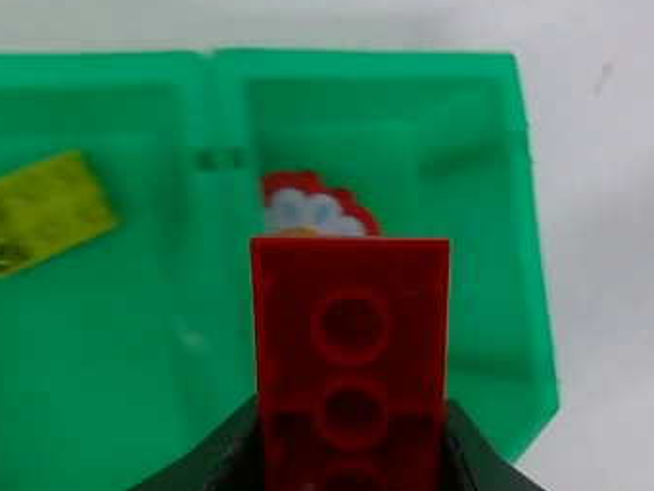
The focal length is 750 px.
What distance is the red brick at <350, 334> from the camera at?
4.6 in from the camera.
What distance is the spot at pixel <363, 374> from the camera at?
4.6 in from the camera.
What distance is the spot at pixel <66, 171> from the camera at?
10.7 in from the camera.
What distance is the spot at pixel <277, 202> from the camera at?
11.0 in from the camera.
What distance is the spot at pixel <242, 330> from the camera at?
9.2 in from the camera.
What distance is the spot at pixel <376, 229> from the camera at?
11.8 in from the camera.
